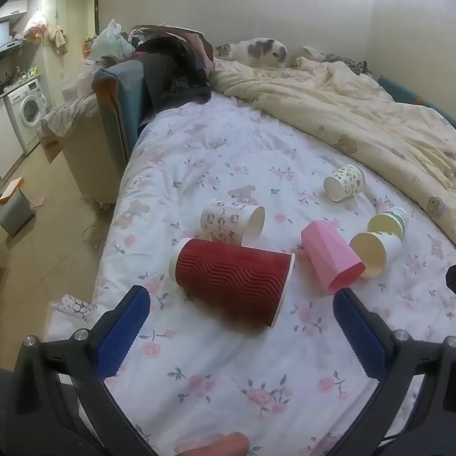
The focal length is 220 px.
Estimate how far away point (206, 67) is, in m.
0.944
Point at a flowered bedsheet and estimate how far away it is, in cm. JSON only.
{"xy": [195, 378], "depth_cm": 18.5}
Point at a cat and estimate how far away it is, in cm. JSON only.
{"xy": [257, 51], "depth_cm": 109.0}
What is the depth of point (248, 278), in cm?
20.9
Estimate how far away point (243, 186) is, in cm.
40.9
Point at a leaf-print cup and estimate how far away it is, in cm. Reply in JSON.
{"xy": [234, 223], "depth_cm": 27.3}
